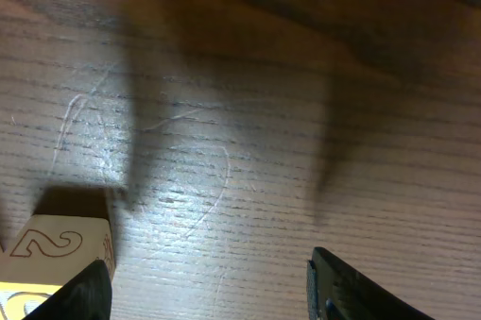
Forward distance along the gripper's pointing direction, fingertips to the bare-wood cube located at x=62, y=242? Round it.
1 centimeter
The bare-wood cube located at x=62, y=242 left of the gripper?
Yes
